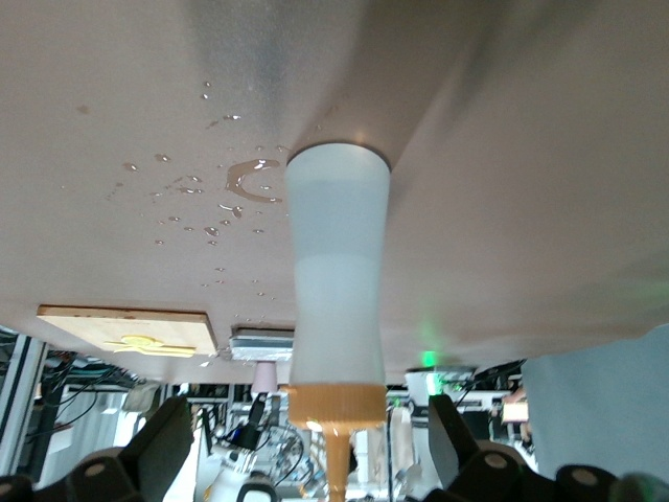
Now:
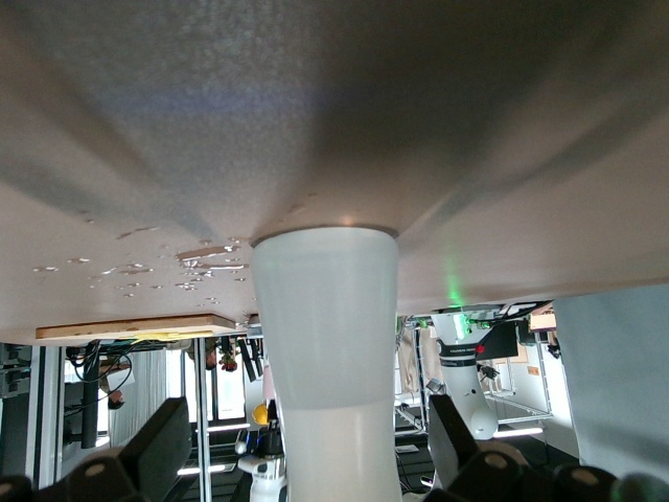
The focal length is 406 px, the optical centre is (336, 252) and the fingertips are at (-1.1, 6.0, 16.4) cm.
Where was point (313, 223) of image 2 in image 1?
[337, 136]
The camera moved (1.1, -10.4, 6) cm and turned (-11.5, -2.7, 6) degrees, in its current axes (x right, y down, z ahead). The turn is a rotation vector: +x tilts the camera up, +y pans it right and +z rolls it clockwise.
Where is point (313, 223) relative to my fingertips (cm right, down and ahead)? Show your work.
Same point in image 1: (337, 136)
Lens distortion: small
With the camera's turn undone = (337, 136) rotated by (11.5, 2.7, -6) degrees = (339, 41)
Shift in y = 41 − 223 = -182 px
Pixels from centre = 41 − 252 = -211 px
Depth = (focal length × move down − pixels from centre × move ahead) / shift = (406 × (-10.4) − (-211) × 6) / (-182) = (-4222.4 − (-1266)) / (-182) = -2956.4 / (-182) = 16.2 cm
Right of the camera = (x − centre x) × depth / focal length = (313 − 336) × 16.2 / 406 = -0.9 cm
Down from the camera = (y − centre y) × depth / focal length = (223 − 252) × 16.2 / 406 = -1.2 cm
From the fingertips = (right, down, depth) − fingertips = (-0.9, -1.2, 16.2) − (-1.1, 6.0, 16.4) = (0.2, -7.2, -0.2) cm
Between the fingers? no
